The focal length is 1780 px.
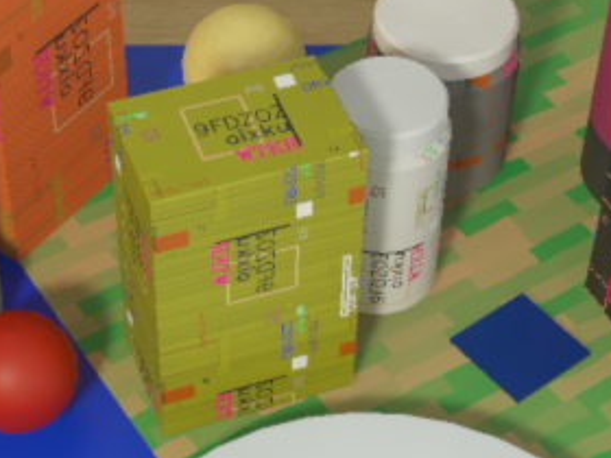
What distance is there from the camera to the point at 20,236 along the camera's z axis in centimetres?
88.6

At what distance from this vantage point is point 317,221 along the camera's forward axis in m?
0.754

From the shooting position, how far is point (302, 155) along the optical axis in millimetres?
730

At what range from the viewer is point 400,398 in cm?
84.4

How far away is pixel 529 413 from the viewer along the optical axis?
0.839 meters

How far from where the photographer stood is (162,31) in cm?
234.8
